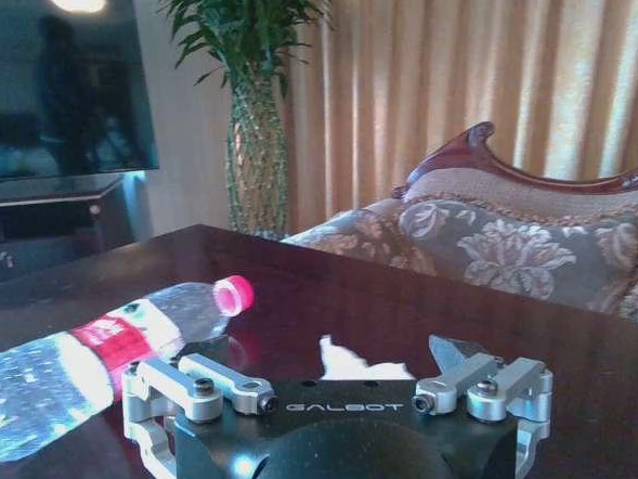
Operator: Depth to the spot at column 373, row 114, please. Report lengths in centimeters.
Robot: Looks like 234.5 centimeters.
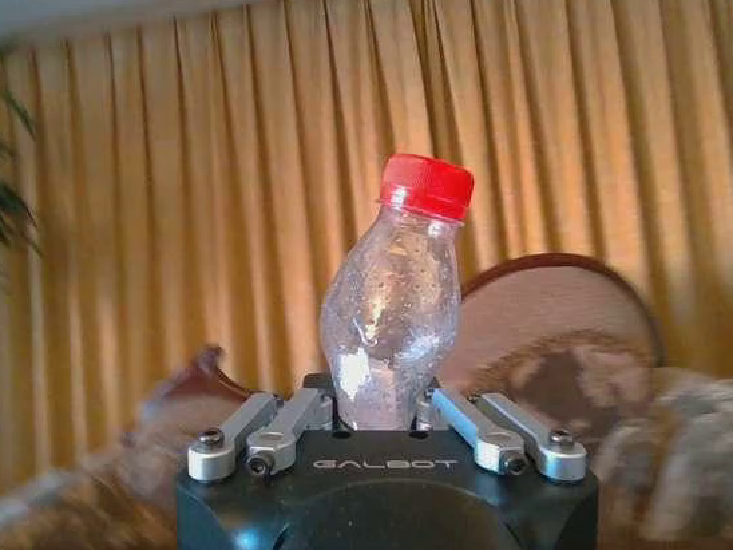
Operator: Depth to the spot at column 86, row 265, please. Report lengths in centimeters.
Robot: Looks like 234.0 centimeters.
